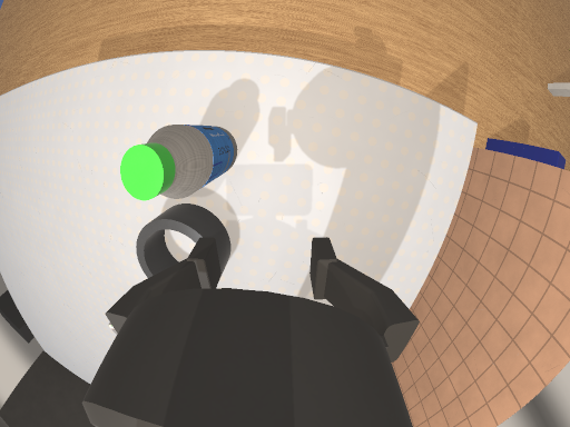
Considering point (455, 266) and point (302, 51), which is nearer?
point (455, 266)

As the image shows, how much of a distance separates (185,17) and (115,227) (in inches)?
48.68

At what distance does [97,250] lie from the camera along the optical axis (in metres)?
0.27

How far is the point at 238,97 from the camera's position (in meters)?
0.20

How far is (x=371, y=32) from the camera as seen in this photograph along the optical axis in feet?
2.75

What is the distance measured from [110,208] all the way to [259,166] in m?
0.21

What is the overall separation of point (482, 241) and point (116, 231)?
63.9cm

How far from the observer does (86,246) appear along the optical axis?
0.871 feet

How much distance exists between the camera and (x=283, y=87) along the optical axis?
7.66 inches

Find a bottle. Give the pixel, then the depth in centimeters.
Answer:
(177, 161), 11.6 centimeters

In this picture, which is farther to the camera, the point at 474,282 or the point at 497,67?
the point at 497,67

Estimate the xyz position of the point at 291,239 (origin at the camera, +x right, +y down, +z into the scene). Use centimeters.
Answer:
(0.7, 2.8, 24.8)

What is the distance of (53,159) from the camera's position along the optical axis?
21.7 centimetres

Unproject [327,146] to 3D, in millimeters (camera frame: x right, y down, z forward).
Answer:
(42, -65, 213)

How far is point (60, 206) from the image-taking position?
244mm

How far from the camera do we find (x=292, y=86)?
194 millimetres

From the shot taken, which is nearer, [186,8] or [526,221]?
[526,221]

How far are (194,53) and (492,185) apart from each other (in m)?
0.55
